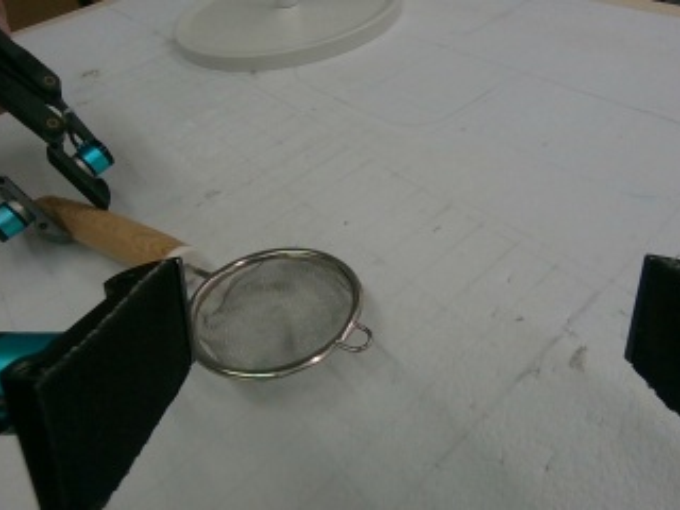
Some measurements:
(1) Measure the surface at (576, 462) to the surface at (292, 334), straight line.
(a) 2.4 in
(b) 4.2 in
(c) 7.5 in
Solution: b
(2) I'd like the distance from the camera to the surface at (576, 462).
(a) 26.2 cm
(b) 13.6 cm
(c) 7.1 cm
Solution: b
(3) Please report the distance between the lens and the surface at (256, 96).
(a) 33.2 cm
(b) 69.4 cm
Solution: a
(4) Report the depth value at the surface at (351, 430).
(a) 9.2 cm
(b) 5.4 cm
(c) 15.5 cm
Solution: c
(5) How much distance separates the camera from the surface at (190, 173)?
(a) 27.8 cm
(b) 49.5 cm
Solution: a
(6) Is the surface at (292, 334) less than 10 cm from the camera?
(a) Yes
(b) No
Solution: b
